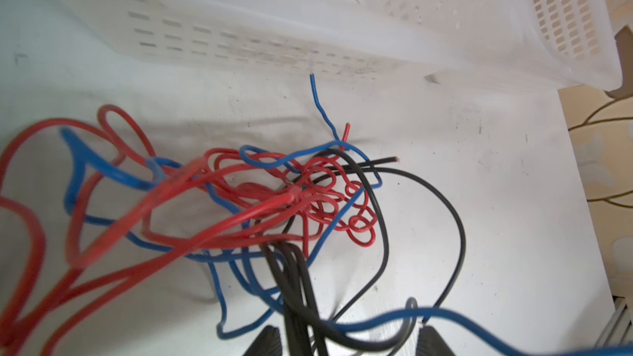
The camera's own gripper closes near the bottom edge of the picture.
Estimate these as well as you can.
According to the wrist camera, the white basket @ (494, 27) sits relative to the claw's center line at eleven centimetres up.
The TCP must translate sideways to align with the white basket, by ten centimetres to the right.
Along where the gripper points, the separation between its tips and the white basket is fourteen centimetres.
